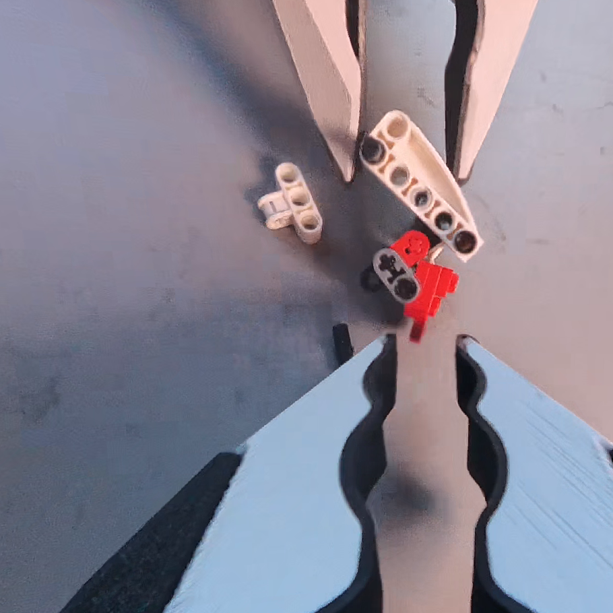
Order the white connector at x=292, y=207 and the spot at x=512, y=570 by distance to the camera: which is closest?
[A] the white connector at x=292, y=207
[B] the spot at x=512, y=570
[B]
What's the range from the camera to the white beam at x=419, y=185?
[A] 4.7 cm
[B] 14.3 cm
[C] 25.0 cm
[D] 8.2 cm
[B]
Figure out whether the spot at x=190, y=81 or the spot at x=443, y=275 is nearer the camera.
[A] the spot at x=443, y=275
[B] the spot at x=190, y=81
[A]
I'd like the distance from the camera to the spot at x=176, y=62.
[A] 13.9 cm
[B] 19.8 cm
[B]
